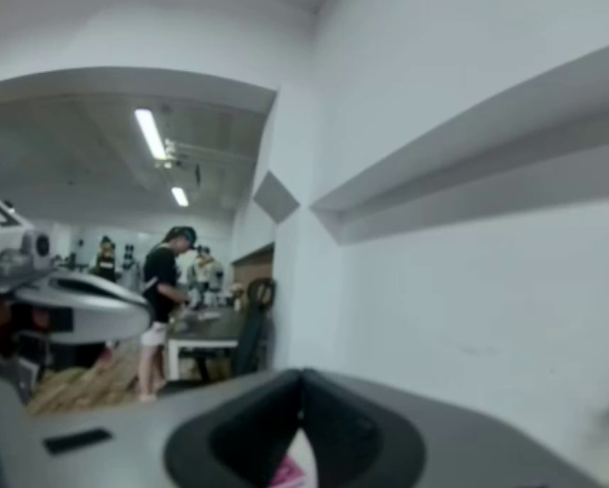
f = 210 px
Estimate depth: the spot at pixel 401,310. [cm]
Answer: Approximately 57 centimeters.
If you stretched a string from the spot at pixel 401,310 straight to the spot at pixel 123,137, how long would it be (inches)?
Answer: Approximately 197 inches.
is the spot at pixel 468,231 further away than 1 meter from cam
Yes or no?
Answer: No.
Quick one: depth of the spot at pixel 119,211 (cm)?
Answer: Approximately 527 centimeters.
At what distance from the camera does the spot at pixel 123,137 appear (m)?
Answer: Approximately 3.14 meters.
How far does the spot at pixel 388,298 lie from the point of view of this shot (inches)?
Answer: Approximately 25 inches.
